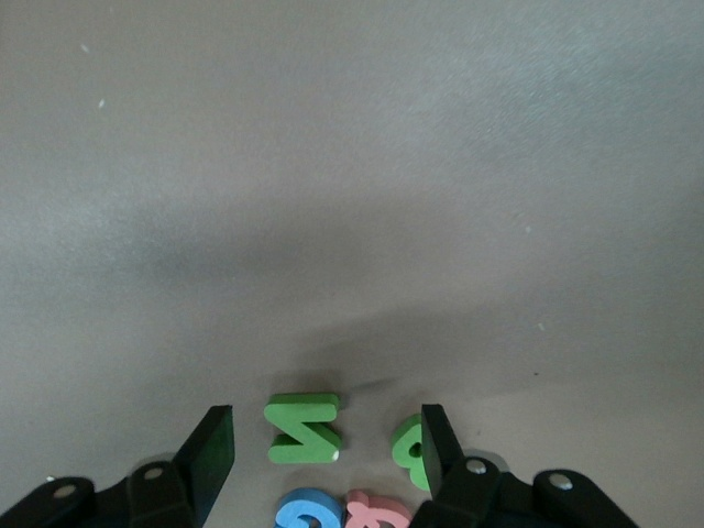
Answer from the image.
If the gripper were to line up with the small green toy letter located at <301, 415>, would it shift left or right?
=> left
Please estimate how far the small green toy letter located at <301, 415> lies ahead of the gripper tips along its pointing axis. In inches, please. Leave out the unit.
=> 0.8
